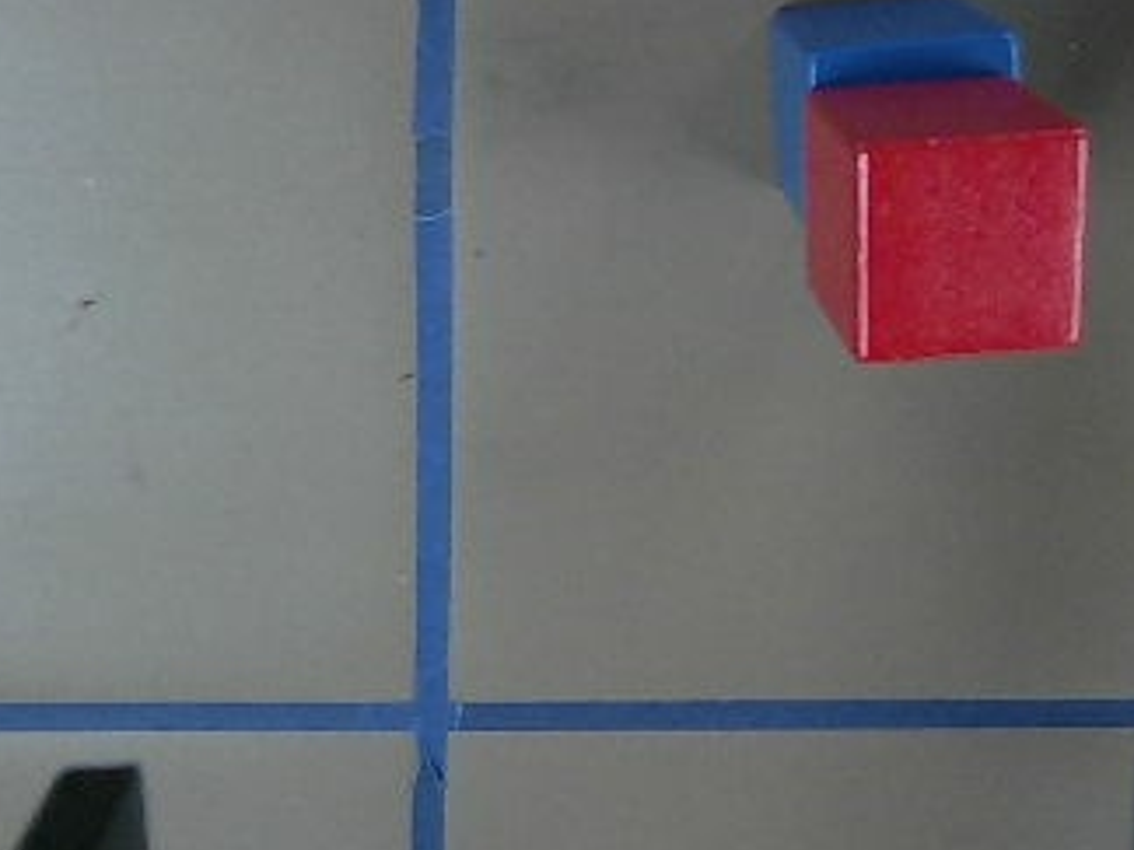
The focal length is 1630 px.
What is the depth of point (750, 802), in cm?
49.3
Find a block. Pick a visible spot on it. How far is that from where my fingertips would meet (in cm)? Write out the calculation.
Where the fingertips would meet: at (630, 792), depth ≈ 16.0 cm
Block: at (943, 187), depth ≈ 34.0 cm
Forward = object depth - fingertip depth = 34.0 - 16.0 = 18.0 cm
Right of the fingertips ≈ 7.8 cm
Down from the fingertips ≈ -6.2 cm
Distance = √(forward² + right² + down²) = √(18.0² + 7.8² + (-6.2)²) = 20.6 cm
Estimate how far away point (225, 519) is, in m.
0.459
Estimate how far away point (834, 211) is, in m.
0.363
